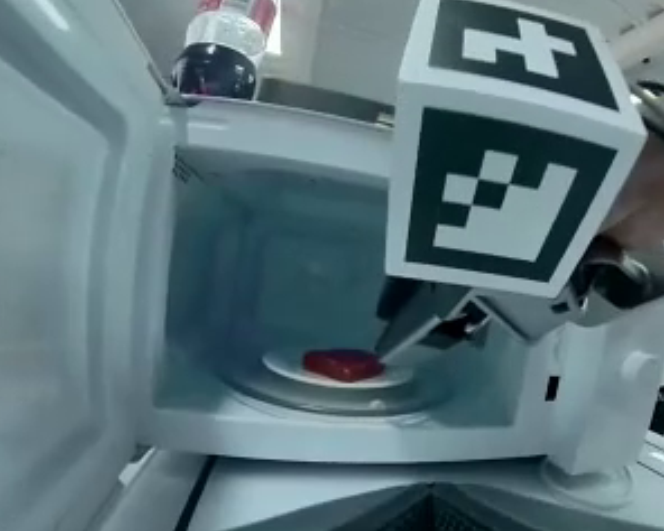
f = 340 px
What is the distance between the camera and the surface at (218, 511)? 6.9 in
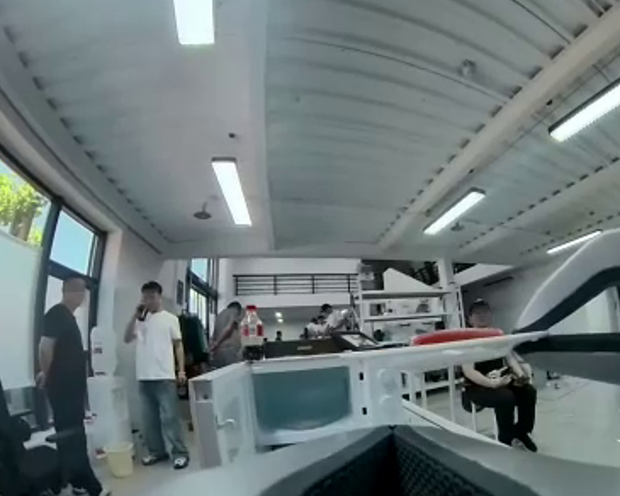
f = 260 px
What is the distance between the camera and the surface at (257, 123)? 87.6 in
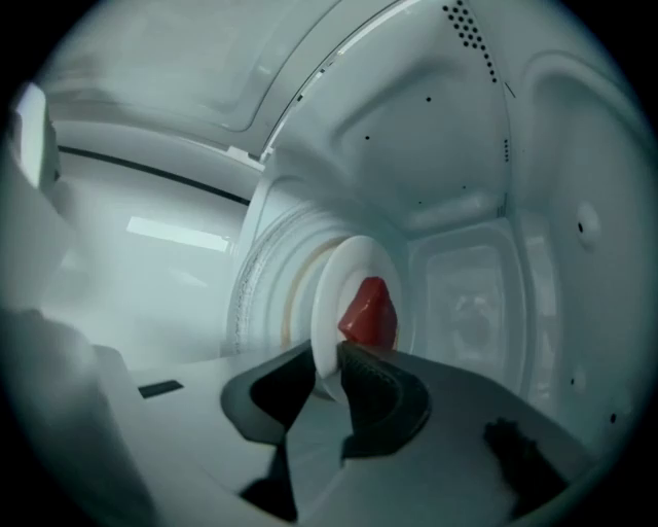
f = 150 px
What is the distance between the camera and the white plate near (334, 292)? 4.5 in
